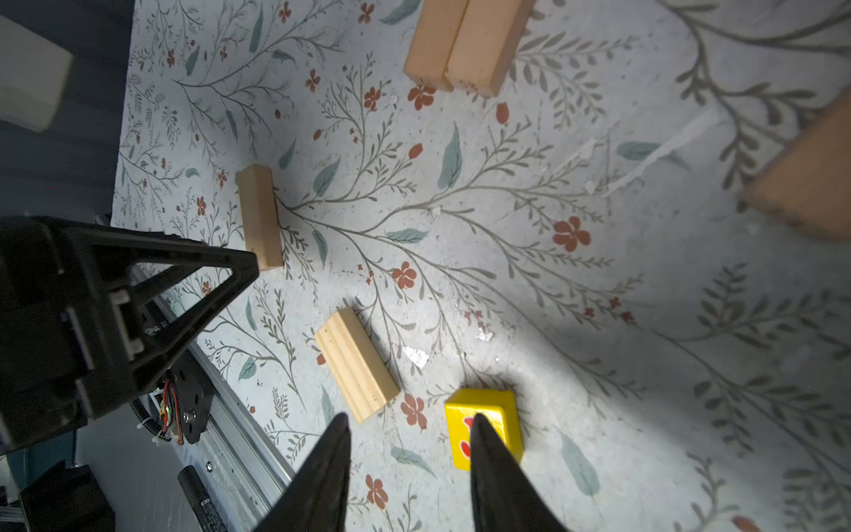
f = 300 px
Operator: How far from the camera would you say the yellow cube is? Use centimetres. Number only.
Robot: 14.0
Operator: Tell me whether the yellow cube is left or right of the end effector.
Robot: right
